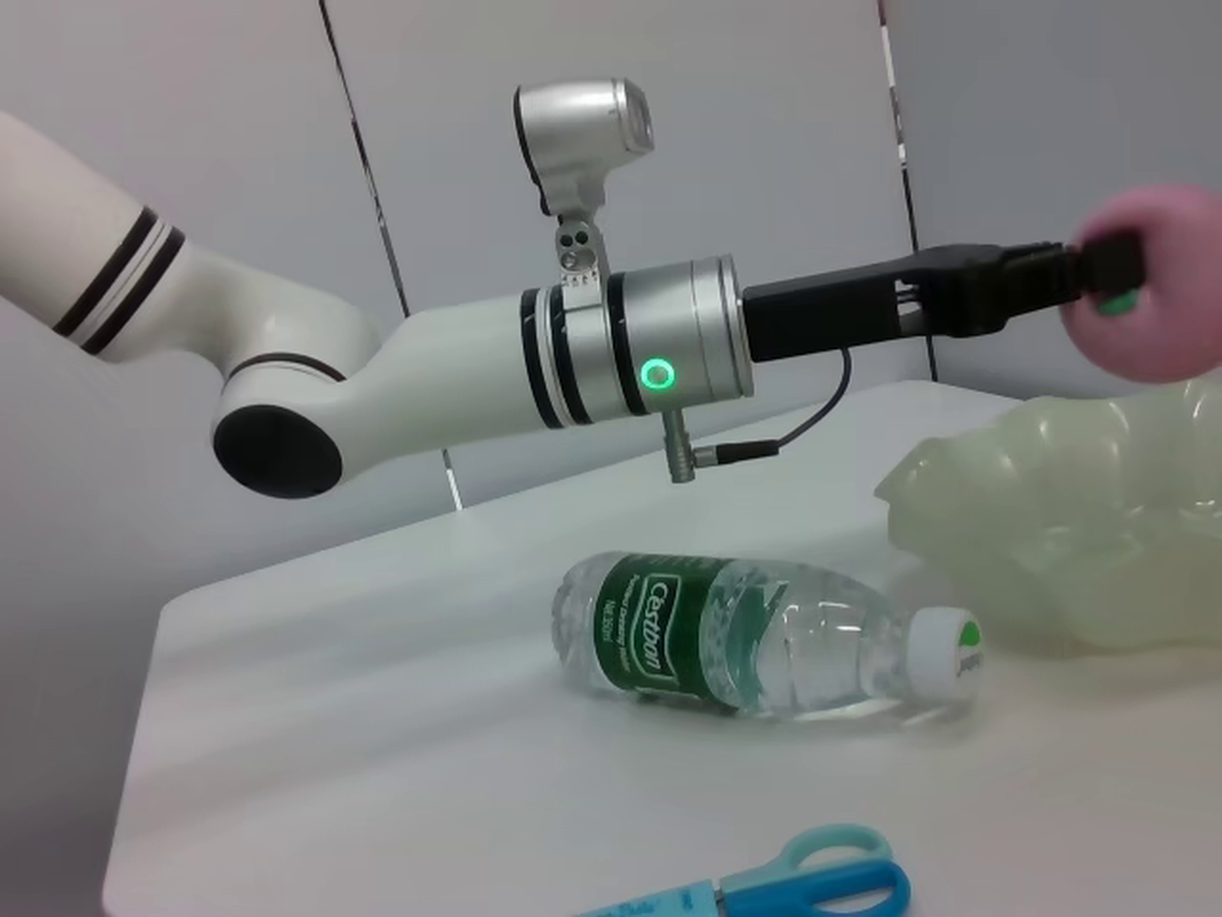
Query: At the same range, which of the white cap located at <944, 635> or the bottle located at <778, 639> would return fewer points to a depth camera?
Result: The white cap
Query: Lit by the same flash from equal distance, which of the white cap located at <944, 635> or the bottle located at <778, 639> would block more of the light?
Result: The bottle
